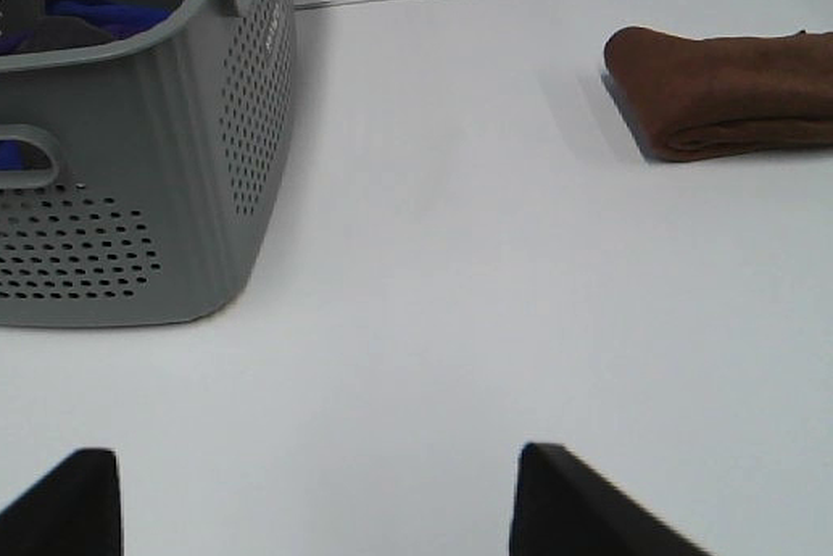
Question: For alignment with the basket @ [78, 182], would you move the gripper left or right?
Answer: left

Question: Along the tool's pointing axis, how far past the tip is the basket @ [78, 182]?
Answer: around 26.9cm

